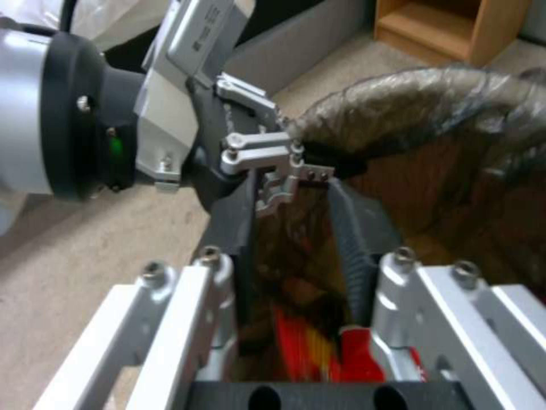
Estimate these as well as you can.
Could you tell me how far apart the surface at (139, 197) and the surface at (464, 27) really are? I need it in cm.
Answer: roughly 119.8 cm
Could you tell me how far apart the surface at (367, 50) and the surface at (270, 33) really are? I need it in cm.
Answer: roughly 45.3 cm
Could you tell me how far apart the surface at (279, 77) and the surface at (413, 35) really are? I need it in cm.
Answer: roughly 50.8 cm
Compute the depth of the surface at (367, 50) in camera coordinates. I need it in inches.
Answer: roughly 45.2 in
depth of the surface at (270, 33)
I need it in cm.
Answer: roughly 93.8 cm
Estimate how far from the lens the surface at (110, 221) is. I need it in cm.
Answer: roughly 85.2 cm
